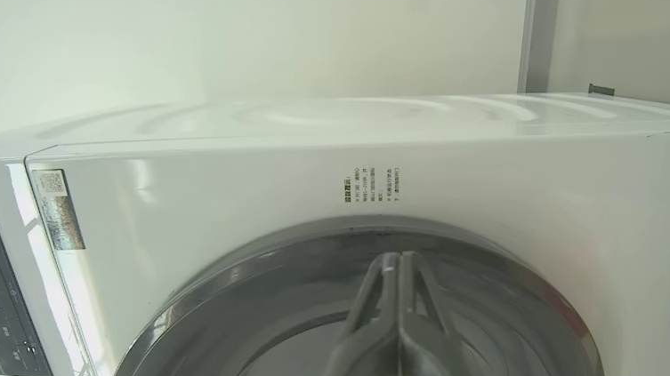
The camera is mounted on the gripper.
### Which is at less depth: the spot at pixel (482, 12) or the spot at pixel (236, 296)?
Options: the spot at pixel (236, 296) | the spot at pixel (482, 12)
the spot at pixel (236, 296)

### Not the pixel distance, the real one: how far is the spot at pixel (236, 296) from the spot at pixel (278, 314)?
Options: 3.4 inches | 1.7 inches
1.7 inches

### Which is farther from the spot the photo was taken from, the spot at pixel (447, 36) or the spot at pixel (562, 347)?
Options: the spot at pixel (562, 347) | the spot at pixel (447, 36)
the spot at pixel (447, 36)

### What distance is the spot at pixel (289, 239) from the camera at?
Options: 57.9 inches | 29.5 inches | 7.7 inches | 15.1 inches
15.1 inches

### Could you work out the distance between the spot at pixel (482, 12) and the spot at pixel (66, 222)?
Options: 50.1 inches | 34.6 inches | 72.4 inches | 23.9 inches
34.6 inches

